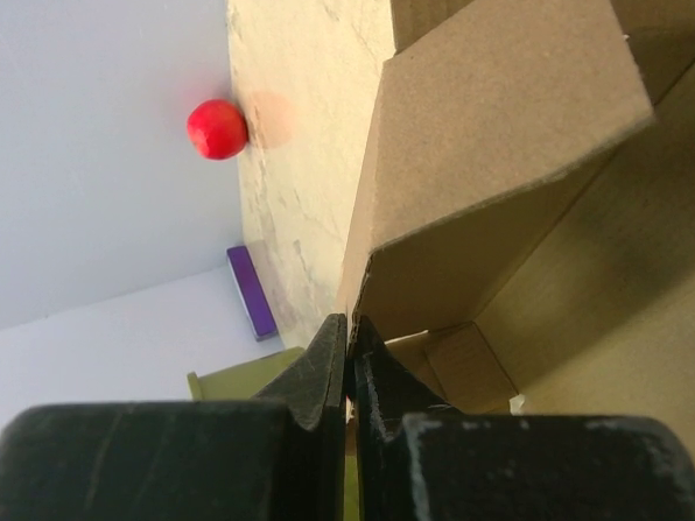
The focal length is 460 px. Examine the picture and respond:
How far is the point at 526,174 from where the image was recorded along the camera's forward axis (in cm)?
7.8

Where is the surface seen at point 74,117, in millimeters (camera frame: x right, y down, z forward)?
(-337, -177, 569)

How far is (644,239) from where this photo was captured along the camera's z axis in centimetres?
15.3

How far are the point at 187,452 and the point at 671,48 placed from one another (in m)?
0.15

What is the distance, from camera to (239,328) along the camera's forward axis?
912 mm

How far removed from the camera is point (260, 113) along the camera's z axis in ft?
1.77

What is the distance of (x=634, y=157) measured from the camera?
0.489ft

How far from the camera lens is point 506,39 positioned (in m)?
0.10

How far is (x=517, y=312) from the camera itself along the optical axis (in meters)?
0.23

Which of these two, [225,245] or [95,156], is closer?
[95,156]

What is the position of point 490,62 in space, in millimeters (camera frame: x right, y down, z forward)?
(30, -42, 96)

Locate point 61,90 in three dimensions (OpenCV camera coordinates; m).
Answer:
(-0.332, -0.198, 0.537)

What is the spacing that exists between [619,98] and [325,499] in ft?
0.24

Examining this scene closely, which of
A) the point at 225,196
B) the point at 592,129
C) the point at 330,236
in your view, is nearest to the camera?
the point at 592,129

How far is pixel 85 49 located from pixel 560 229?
1.798ft

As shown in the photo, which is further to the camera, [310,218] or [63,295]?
[63,295]

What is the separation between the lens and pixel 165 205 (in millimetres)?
760

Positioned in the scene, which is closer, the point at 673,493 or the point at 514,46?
the point at 673,493

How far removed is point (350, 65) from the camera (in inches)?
12.13

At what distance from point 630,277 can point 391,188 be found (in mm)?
114

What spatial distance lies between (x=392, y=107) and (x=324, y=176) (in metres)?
0.31

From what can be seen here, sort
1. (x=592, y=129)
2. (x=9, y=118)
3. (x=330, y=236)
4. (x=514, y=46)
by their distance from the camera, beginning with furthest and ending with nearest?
1. (x=9, y=118)
2. (x=330, y=236)
3. (x=514, y=46)
4. (x=592, y=129)

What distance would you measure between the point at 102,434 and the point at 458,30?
0.11m
